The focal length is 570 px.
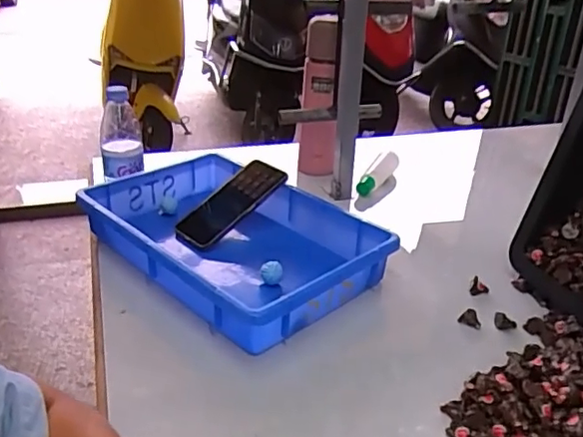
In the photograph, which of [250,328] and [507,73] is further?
[507,73]

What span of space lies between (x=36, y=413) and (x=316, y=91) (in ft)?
2.124

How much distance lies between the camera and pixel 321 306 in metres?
0.610

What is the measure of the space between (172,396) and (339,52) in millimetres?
560

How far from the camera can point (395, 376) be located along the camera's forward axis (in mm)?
574

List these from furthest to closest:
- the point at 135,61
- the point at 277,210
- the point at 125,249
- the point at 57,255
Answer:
the point at 135,61 → the point at 57,255 → the point at 277,210 → the point at 125,249

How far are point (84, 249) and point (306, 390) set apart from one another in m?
1.679

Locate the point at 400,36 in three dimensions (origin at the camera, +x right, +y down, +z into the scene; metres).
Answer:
(0.489, -0.818, 2.579)

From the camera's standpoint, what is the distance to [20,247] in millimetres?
2034

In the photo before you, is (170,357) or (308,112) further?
(308,112)

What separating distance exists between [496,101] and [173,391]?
2580 millimetres

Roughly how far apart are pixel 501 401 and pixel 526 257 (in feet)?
0.749

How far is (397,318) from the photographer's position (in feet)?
2.228

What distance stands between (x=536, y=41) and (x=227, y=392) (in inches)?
90.25

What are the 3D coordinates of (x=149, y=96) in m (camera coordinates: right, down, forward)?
(-0.594, -0.510, 2.358)

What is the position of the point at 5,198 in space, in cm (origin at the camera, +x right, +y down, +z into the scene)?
(-122.0, -8.7, 238.5)

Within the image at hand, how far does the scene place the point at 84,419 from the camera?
409 millimetres

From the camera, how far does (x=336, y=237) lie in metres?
0.747

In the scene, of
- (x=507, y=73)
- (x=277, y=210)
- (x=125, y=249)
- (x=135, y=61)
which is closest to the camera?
(x=125, y=249)

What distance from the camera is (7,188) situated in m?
2.373

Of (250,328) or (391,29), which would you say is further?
(391,29)

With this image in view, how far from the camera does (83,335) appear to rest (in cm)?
167.2

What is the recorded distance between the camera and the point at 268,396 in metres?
0.532
